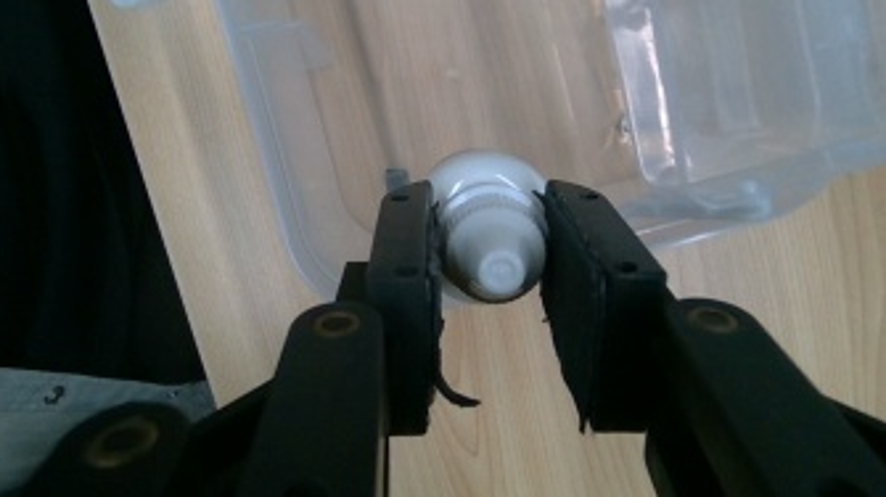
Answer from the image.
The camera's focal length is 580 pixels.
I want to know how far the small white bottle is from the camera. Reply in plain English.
It's roughly 4.3 inches from the lens.
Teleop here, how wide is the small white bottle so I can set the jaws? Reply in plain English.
Somewhere near 0.7 inches.
